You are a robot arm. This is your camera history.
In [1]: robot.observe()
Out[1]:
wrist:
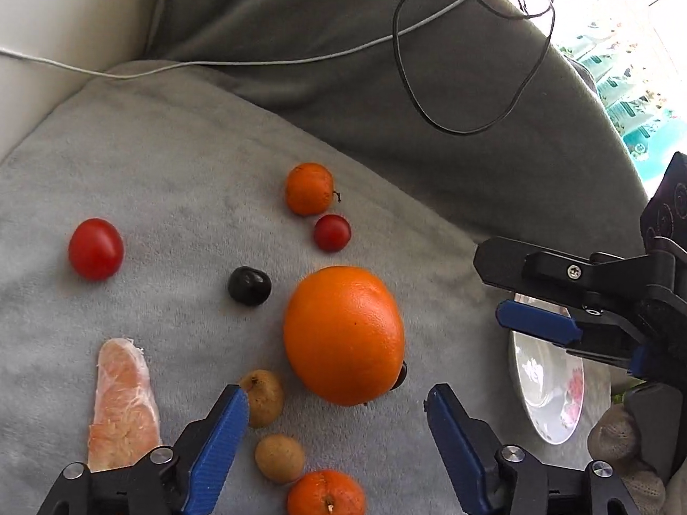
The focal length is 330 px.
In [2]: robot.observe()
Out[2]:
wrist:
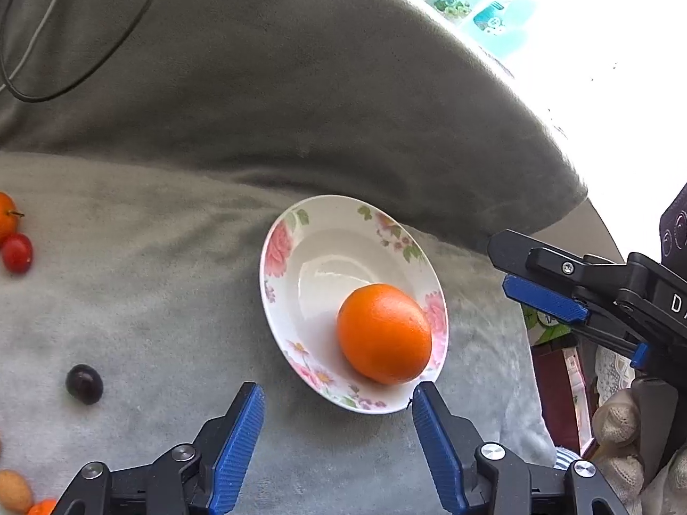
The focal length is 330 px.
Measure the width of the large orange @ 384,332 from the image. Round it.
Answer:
7 cm.
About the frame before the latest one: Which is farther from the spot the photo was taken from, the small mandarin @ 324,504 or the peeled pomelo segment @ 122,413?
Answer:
The small mandarin.
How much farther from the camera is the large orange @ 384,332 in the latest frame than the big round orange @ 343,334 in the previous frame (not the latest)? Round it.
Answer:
6 cm.
